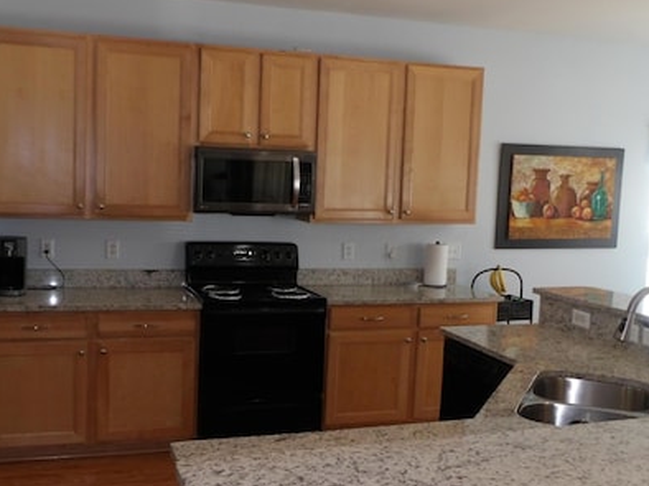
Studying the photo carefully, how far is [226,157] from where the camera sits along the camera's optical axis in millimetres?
4152

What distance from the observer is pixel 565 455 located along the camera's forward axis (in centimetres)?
140

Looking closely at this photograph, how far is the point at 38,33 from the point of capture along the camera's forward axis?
12.6 ft

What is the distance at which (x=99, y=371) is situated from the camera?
3.88m

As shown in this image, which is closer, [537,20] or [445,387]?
[445,387]

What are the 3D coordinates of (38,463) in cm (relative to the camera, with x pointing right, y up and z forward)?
(-148, -114, 385)

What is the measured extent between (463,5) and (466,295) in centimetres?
172

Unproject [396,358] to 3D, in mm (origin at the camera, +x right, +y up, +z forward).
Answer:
(415, -672, 4464)

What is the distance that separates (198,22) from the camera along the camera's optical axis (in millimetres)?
4491

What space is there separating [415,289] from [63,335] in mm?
2172

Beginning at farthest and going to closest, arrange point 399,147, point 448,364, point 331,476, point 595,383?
point 399,147 > point 448,364 > point 595,383 > point 331,476

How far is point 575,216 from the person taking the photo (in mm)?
5583

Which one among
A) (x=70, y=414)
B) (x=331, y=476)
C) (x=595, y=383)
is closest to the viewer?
(x=331, y=476)

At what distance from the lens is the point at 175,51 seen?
13.4 ft

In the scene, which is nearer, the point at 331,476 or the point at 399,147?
the point at 331,476

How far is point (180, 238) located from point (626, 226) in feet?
10.9

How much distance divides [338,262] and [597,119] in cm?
221

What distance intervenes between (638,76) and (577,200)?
101 centimetres

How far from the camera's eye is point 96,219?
13.7 feet

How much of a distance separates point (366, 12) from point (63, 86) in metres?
1.93

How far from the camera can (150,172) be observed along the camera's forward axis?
4.08 meters

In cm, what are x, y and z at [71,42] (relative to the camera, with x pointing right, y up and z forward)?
(-130, 103, 390)

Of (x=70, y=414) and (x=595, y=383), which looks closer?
(x=595, y=383)
